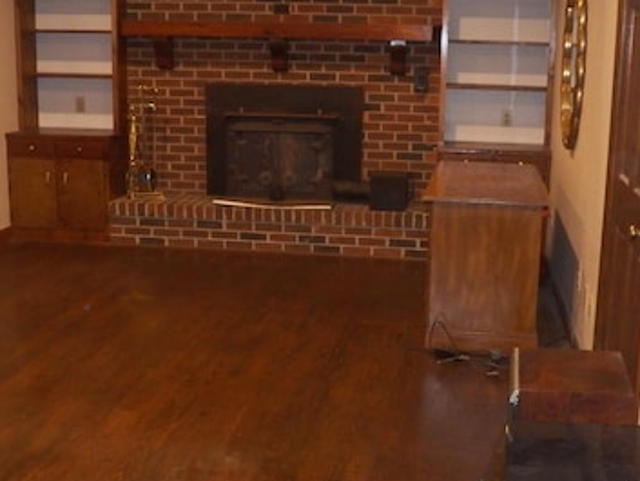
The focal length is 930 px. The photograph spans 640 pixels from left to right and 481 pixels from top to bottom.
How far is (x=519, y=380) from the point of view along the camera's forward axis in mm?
2608

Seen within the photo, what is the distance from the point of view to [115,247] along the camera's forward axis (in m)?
6.49

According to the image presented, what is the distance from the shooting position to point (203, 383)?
12.8ft

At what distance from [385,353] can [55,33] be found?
3908 mm

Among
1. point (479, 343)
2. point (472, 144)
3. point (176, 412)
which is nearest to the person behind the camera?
point (176, 412)

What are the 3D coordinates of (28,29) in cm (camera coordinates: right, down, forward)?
(-206, -149, 677)

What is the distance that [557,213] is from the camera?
217 inches

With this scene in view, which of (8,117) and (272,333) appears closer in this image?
(272,333)

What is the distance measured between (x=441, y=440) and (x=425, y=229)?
2.94 metres

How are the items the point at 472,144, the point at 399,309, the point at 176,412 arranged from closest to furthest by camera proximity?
the point at 176,412 → the point at 399,309 → the point at 472,144

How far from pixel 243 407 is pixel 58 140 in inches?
135

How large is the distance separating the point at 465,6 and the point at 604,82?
2690mm

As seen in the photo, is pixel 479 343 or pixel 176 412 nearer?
pixel 176 412

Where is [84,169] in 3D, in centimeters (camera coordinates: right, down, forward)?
(-160, -48, 648)

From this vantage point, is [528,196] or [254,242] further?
[254,242]

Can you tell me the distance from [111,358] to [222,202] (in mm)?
2477

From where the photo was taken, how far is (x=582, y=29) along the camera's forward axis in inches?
178

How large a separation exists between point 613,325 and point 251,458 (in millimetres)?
1376

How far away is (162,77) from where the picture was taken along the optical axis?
676cm

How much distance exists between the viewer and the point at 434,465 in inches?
124

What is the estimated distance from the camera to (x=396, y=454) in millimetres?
3216

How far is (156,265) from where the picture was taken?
19.6ft

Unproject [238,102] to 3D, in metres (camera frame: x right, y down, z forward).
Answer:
(-0.58, -0.98, 6.69)
